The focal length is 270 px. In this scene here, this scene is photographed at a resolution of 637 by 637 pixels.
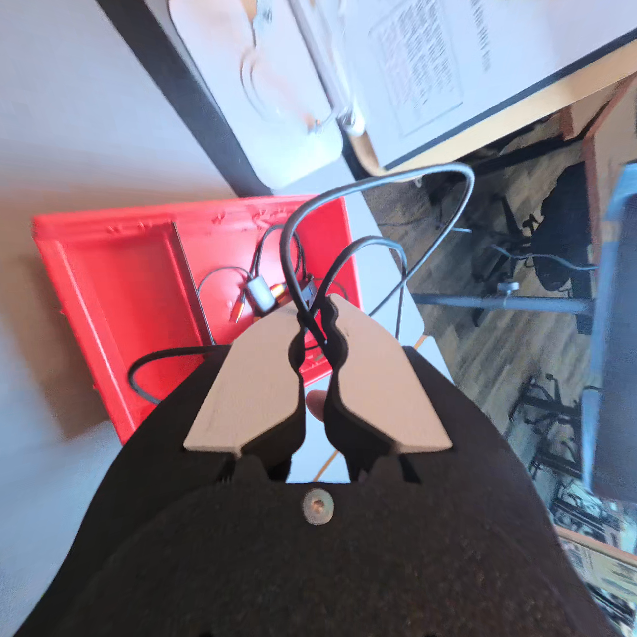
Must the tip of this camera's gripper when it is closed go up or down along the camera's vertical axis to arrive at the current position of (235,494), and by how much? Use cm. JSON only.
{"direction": "down", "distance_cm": 4.2}

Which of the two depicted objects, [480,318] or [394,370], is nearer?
[394,370]

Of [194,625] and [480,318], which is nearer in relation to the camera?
[194,625]

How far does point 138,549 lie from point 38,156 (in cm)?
37.0

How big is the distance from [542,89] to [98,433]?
0.52 meters

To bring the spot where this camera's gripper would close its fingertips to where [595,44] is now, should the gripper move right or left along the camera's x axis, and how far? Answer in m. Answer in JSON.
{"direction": "right", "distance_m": 0.184}

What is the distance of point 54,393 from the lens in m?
0.28

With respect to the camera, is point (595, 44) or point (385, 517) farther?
point (595, 44)

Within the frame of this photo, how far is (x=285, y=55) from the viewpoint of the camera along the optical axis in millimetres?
366

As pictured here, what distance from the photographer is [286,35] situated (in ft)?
1.20

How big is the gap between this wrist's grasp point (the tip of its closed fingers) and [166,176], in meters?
0.29

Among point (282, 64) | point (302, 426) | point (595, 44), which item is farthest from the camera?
point (282, 64)

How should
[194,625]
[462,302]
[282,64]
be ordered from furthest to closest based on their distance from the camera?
[462,302] > [282,64] > [194,625]

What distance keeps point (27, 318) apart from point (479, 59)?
1.487 feet

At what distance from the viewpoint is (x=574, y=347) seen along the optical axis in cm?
351.6

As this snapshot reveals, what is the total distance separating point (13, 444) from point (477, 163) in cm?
213.8

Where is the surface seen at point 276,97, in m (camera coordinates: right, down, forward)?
(-0.057, -0.301, 0.363)

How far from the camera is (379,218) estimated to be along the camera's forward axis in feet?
4.71

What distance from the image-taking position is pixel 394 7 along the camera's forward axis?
204 millimetres

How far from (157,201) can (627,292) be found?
408mm

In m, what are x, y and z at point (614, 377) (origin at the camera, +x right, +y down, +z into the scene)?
(0.168, 0.034, 0.152)

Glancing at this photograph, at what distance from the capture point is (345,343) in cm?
9.6

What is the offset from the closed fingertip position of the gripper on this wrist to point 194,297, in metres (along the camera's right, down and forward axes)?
(-0.143, -0.016, 0.166)

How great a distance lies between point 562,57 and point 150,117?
1.233 ft

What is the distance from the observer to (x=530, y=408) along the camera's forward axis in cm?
286.5

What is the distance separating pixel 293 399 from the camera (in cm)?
7.5

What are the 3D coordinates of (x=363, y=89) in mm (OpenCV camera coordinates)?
(40, -206, 241)
